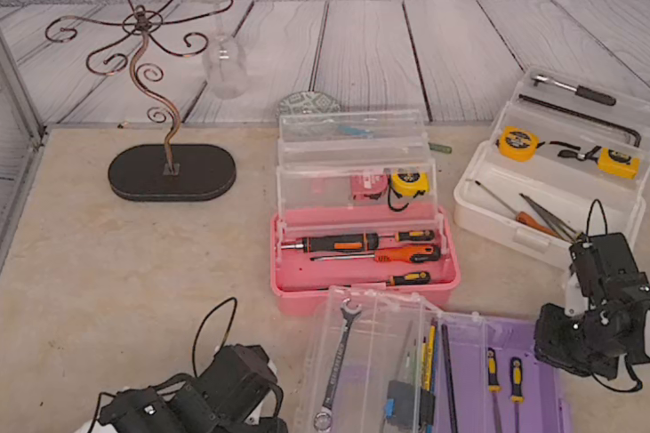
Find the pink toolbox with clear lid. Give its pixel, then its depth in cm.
(357, 204), 102.9 cm
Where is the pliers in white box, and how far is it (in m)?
(564, 230), 1.074 m
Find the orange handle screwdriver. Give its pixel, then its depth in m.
(390, 253), 1.035 m
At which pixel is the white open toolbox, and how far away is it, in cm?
(568, 156), 108.0 cm
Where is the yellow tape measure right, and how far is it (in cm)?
(620, 164), 104.9 cm
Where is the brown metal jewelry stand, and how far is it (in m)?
(164, 172), 1.144 m
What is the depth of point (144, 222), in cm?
110.3
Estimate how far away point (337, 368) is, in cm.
81.1
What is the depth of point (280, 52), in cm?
115.5
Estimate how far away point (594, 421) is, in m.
0.882
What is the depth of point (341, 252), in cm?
104.0
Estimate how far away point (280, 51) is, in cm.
115.4
